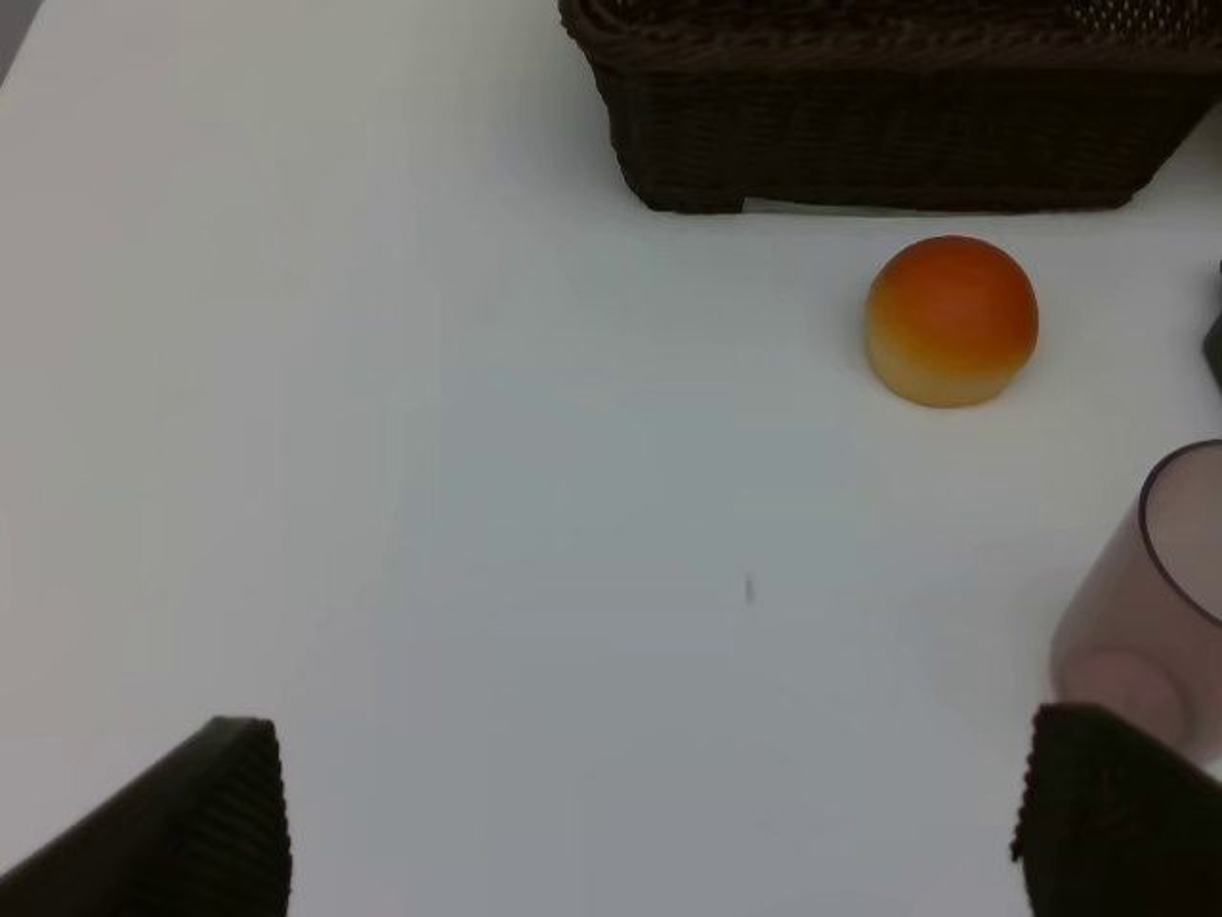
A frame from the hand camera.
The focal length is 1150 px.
Input: What is the position of the mauve cup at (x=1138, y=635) in inches, measured from the camera along the axes x forward, y left, z up?
Output: [12.8, -5.7, -1.9]
